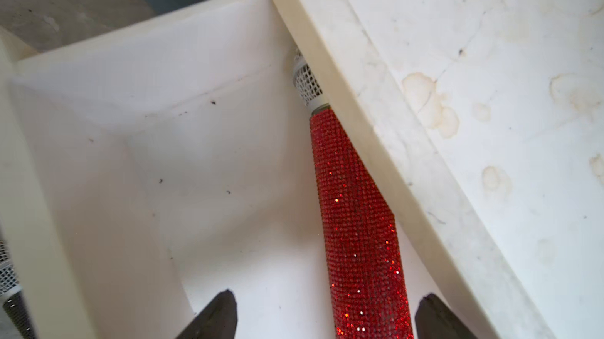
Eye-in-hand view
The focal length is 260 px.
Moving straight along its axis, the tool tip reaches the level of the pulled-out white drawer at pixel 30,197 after 0.4 in.
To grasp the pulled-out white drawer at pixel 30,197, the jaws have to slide left.
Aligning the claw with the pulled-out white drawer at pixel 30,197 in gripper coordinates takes 3.9 in to the left and 1.5 in up.
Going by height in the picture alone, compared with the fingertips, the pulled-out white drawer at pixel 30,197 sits higher.
